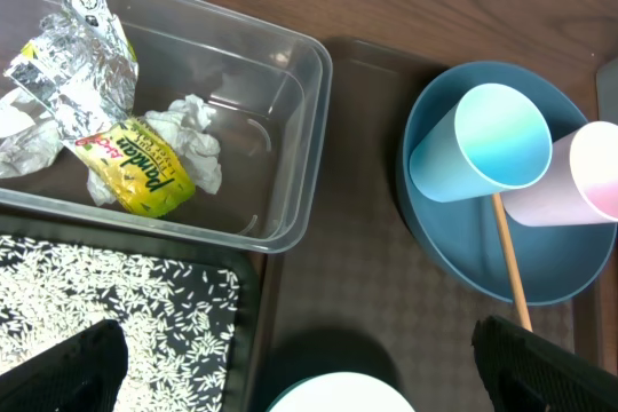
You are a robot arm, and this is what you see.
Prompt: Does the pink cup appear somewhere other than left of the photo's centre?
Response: yes

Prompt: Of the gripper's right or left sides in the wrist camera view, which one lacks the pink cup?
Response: left

